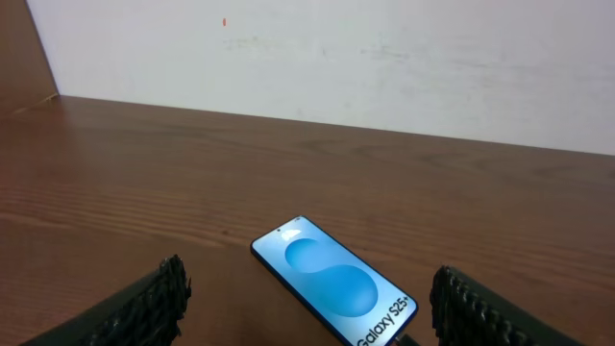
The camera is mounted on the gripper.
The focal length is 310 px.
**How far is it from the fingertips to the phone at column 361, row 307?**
0.193 m

